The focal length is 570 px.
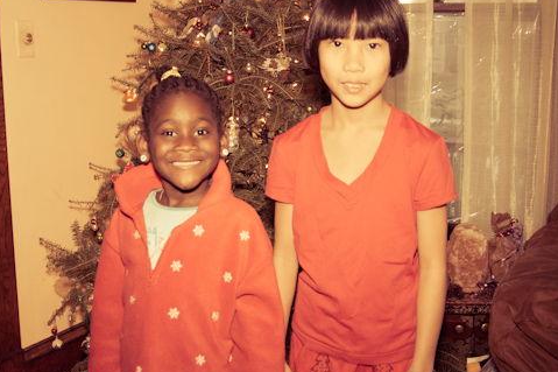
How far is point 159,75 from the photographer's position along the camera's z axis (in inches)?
59.0

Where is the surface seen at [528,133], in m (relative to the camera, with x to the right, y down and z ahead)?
(1.07, -0.22, 2.52)

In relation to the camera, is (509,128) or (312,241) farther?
(509,128)

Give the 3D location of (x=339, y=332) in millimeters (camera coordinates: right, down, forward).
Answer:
(133, 324, 1264)

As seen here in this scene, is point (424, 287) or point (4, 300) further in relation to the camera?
point (4, 300)

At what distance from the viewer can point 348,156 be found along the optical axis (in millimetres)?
1275

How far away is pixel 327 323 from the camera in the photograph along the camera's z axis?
128cm

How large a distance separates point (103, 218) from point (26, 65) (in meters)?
0.65

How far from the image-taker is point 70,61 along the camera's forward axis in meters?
2.33

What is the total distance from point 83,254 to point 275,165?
117 centimetres

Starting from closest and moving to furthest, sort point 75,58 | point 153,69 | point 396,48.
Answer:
point 396,48 < point 153,69 < point 75,58

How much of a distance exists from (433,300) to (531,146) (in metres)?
1.55

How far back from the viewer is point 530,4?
247cm

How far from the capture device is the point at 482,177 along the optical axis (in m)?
2.60

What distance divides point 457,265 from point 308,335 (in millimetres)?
1211

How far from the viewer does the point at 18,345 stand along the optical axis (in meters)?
2.21

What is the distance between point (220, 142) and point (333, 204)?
0.29 m

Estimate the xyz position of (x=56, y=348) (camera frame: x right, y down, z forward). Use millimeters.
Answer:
(-907, 660, 2286)

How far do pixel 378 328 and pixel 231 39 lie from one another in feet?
3.63

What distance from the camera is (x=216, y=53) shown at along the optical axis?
1883 mm

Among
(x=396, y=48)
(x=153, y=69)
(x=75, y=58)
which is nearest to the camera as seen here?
(x=396, y=48)

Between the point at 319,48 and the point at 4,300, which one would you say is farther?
the point at 4,300

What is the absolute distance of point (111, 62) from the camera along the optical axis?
2.50 metres
